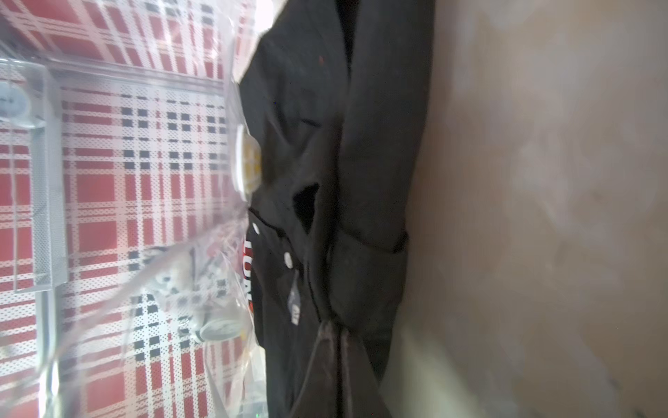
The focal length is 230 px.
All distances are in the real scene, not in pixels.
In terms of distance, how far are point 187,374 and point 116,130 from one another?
2.165ft

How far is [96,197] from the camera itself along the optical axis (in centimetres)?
59.5

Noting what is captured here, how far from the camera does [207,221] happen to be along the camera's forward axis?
2.359 ft

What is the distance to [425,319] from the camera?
0.323 ft

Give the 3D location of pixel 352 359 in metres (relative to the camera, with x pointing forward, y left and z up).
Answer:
(0.074, -0.006, -0.045)

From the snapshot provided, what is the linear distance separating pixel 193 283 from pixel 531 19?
0.68 meters

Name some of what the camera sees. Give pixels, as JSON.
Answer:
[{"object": "shirt", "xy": [360, 145]}]

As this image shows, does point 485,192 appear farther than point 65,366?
No

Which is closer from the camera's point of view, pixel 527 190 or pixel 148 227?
pixel 527 190

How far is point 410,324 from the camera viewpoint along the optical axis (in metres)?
0.11

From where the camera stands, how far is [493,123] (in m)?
0.07

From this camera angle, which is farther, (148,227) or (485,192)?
(148,227)

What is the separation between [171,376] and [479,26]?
2.979 ft

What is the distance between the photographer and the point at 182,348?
666 mm

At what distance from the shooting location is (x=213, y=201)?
73.1 cm

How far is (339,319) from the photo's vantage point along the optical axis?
8.8 cm

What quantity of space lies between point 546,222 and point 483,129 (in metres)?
0.03

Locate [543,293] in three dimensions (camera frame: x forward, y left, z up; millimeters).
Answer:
(63, -56, -22)
